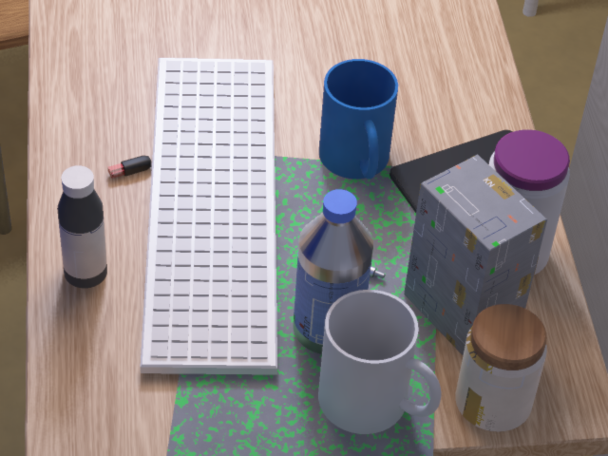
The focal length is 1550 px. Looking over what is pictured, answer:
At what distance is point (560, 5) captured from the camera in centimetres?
327.9

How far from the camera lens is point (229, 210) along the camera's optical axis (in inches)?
63.04

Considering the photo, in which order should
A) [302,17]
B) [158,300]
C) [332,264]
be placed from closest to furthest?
1. [332,264]
2. [158,300]
3. [302,17]

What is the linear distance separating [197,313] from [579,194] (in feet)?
3.819

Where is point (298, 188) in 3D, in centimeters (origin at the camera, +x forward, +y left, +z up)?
(164.7, 0.6, 4.2)

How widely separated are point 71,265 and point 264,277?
19.0 centimetres

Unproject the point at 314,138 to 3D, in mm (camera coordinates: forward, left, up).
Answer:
(1702, -12, 98)

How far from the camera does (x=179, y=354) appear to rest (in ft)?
4.830

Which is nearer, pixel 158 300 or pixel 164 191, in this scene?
pixel 158 300

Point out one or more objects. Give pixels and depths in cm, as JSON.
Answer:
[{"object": "box", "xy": [470, 247], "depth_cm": 140.9}, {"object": "bottle", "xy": [330, 265], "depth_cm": 140.7}]

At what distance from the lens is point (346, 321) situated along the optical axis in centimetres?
143.8

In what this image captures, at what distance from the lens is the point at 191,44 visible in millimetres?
1795

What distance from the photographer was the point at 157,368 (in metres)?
1.468

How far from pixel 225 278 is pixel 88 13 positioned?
45.0 cm

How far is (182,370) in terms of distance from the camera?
1473mm

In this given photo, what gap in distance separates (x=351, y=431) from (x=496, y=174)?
0.904ft

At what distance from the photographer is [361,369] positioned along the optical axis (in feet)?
4.491

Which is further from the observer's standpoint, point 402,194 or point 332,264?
point 402,194
